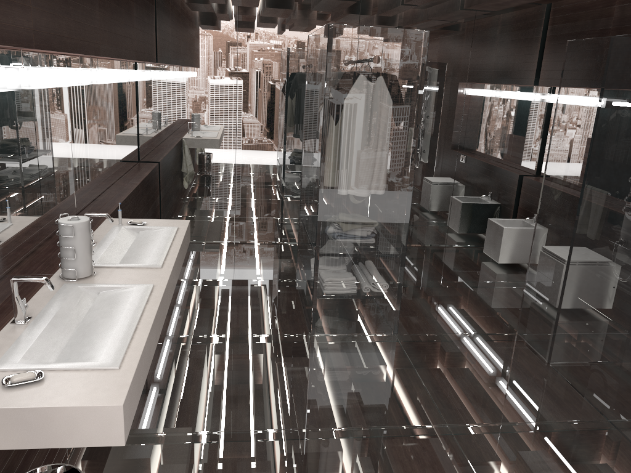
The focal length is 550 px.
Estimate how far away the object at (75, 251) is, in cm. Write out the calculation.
Endpoints: (72, 215), (77, 280)
Physical size ≈ 27.6 cm
Size in the image = √((77 − 72)² + (280 − 215)²) = 65 px
Depth = focal length × physical size ÷ size in the image = 550 × 27.6 ÷ 65 = 233.5 cm
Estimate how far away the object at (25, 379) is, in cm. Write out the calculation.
Endpoints: (2, 382), (43, 373)
Physical size ≈ 12.1 cm
Size in the image = √((43 − 2)² + (382 − 373)²) = 42 px
Depth = focal length × physical size ÷ size in the image = 550 × 12.1 ÷ 42 = 158.5 cm
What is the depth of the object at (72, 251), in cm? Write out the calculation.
Endpoints: (72, 215), (77, 280)
Physical size ≈ 27.5 cm
Size in the image = √((77 − 72)² + (280 − 215)²) = 65 px
Depth = focal length × physical size ÷ size in the image = 550 × 27.5 ÷ 65 = 232.7 cm
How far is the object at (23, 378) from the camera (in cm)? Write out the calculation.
Endpoints: (10, 380), (36, 375)
Physical size ≈ 7.7 cm
Size in the image = √((36 − 10)² + (380 − 375)²) = 26 px
Depth = focal length × physical size ÷ size in the image = 550 × 7.7 ÷ 26 = 162.9 cm
